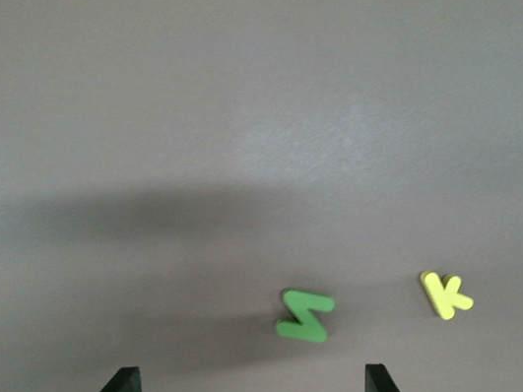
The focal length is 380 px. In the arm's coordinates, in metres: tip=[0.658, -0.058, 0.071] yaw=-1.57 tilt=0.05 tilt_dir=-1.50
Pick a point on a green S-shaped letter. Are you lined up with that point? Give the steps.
Green S-shaped letter: at (305, 314)
Where the gripper would land: (254, 315)
Error right in the picture ~ 0.032 m
Error up in the picture ~ 0.002 m
Picture right, in the arm's axes = (cos(yaw), sin(yaw)) = (cos(-1.57), sin(-1.57)) = (0.001, -1.000)
Picture up, in the arm's axes = (-sin(yaw), cos(yaw)) = (1.000, 0.001)
Move = error right * picture right + error up * picture up = 0.032 * (0.001, -1.000) + 0.002 * (1.000, 0.001) = (0.002, -0.032) m
New position = tip + move = (0.658, -0.058) + (0.002, -0.032) = (0.660, -0.090) m
Length of the move = sqrt(0.002**2 + (-0.032)**2) = 0.032 m
Lined up (within 0.02 m)? 0.032 >= 0.02, so no
